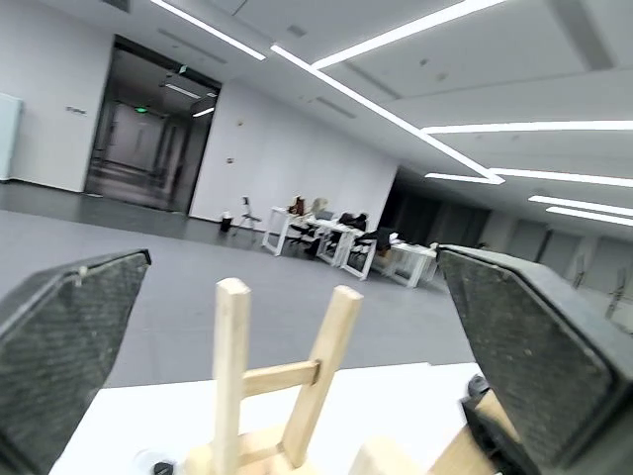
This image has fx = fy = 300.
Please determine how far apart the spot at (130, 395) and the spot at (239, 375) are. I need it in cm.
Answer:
24.1 cm
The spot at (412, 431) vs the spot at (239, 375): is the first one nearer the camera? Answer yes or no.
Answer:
no
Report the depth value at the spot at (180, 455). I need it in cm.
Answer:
35.5 cm
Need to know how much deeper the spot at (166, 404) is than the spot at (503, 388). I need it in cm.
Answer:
35.4 cm
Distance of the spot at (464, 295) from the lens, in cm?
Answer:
8.2 cm
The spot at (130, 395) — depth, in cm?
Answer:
41.8 cm
